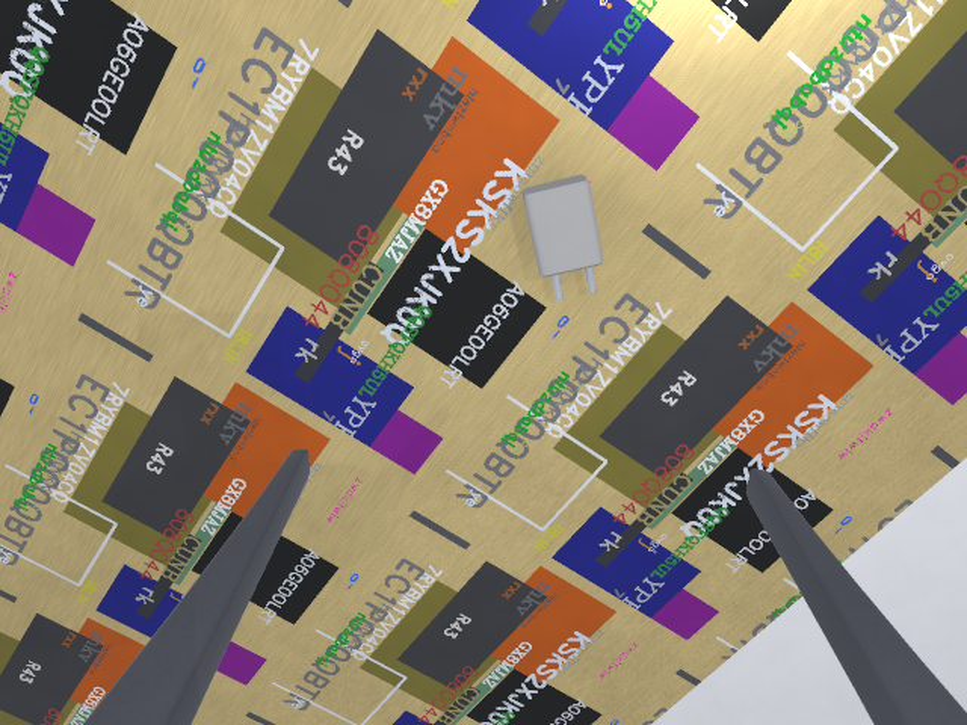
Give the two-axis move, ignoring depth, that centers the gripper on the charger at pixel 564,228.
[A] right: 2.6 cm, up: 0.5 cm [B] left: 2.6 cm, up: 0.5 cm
A
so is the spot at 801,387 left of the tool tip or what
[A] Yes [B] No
B
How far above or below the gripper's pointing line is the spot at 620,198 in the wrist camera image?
up: 1.6 cm
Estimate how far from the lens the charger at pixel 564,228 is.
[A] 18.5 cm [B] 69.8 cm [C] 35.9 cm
C
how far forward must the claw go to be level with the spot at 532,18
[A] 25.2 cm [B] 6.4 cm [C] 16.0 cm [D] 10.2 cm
A
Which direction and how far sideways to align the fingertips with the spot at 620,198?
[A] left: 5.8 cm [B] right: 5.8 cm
B
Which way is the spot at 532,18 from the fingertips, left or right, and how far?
right: 0.7 cm
